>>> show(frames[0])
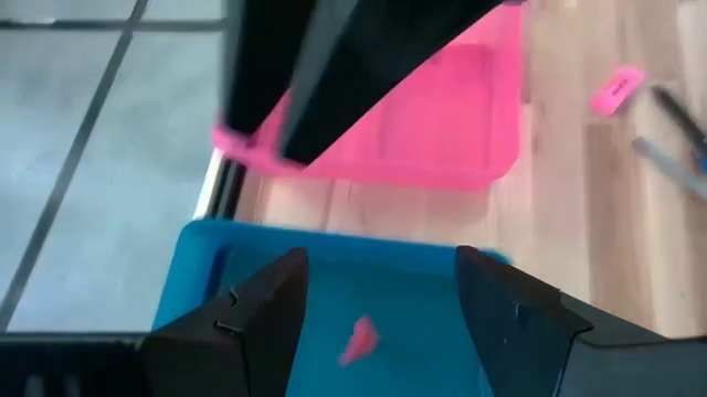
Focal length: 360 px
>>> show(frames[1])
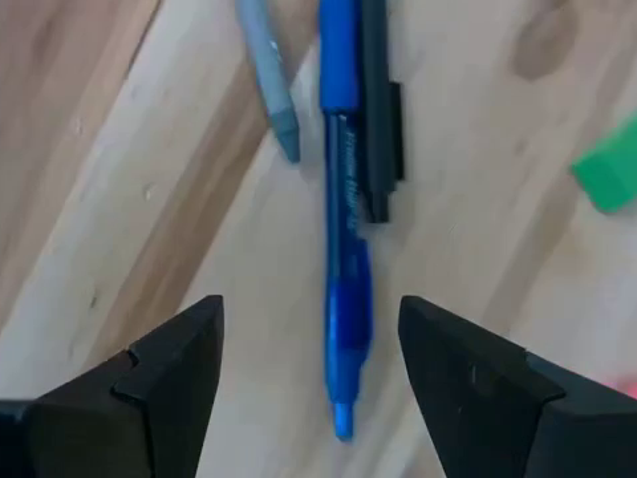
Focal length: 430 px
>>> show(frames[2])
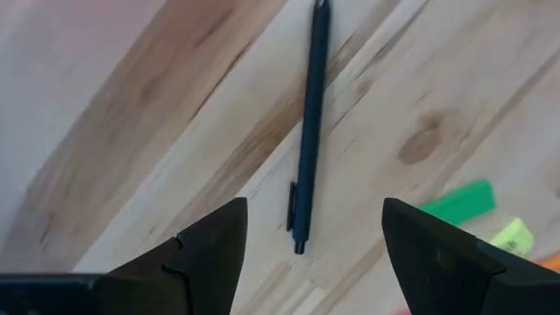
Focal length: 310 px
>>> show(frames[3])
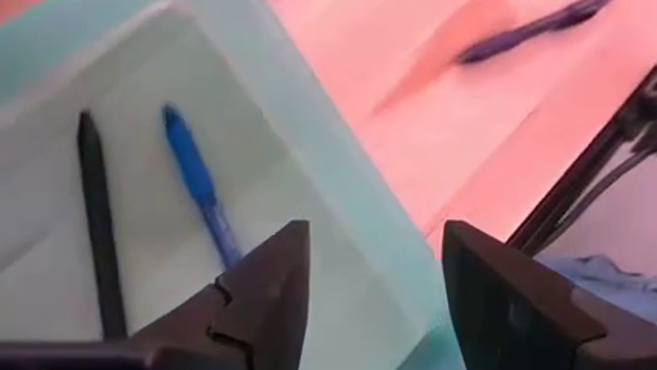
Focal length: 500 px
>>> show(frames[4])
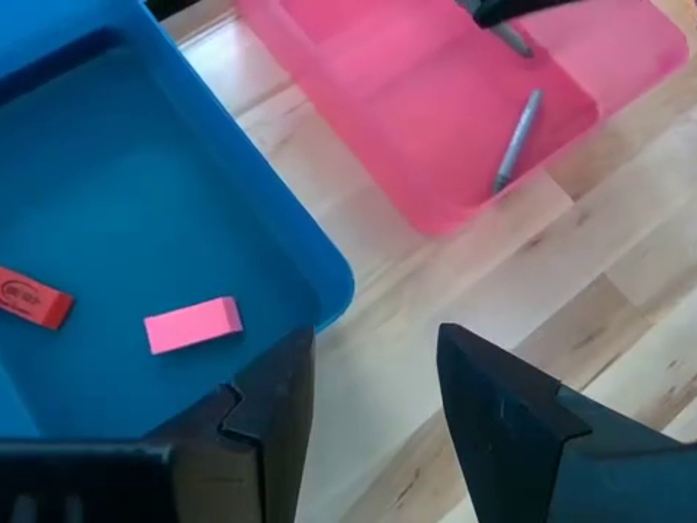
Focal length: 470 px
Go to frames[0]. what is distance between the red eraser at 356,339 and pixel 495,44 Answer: Looks like 32.4 cm.
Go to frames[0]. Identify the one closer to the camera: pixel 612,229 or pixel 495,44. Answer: Going with pixel 612,229.
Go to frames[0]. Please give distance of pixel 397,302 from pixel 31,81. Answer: approx 226.7 cm
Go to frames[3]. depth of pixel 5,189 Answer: Maybe 21.2 cm.
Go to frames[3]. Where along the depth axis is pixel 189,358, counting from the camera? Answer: I'd estimate 4.0 cm.
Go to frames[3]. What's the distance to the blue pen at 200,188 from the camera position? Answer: Roughly 23.7 cm.
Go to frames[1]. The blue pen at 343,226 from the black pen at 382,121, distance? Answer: 3.3 cm
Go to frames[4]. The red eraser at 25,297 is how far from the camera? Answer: Approximately 25.7 cm.
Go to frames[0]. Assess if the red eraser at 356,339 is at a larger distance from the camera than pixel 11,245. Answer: no
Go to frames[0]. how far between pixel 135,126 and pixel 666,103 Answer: Roughly 174.4 cm in a straight line.
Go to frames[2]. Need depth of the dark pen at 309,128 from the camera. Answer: Close to 16.9 cm.
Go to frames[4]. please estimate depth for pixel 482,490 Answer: 8.2 cm from the camera.
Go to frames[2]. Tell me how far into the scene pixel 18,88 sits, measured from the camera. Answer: It's about 15.7 cm away.
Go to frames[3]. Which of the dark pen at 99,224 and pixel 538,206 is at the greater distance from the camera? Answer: It's pixel 538,206.
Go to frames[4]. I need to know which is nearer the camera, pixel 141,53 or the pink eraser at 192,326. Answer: Closer: the pink eraser at 192,326
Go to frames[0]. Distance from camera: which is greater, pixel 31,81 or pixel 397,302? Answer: The farther one is pixel 31,81.
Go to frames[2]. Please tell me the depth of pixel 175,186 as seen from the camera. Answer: 17.5 cm from the camera.
